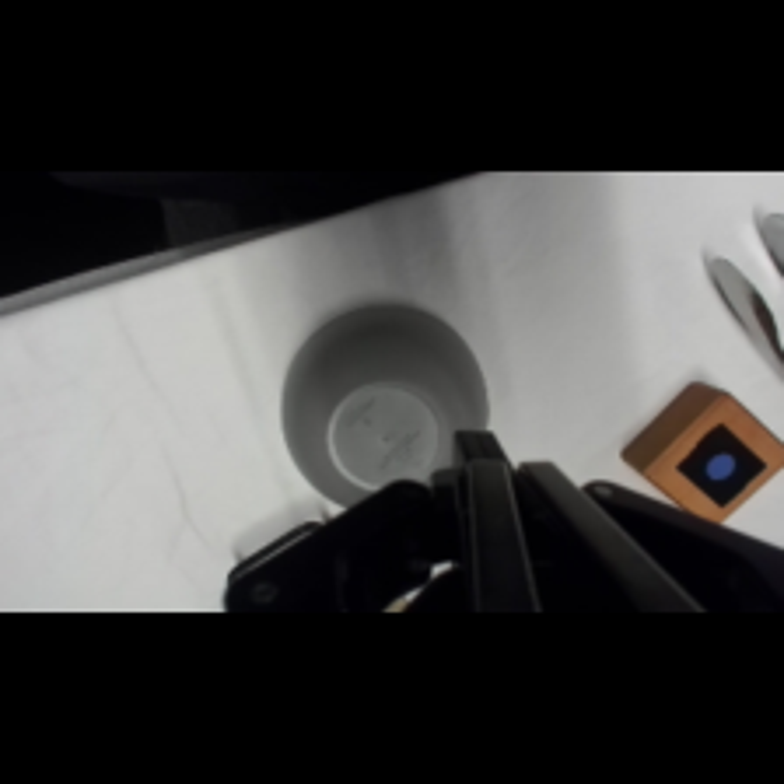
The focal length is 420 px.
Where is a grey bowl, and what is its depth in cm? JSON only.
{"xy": [383, 411], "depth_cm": 29.5}
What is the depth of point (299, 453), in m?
0.327
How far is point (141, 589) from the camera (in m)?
0.400
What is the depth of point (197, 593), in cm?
40.2
